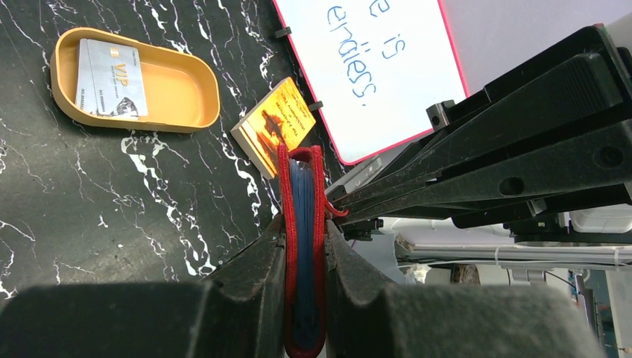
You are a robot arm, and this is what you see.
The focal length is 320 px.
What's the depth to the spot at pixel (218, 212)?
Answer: 48.9 centimeters
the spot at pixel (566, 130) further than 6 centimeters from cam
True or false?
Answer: true
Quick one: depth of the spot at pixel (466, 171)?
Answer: 15.0 centimeters
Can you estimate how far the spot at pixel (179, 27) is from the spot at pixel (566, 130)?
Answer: 50.4 centimeters
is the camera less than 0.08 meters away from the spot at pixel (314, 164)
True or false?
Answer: false
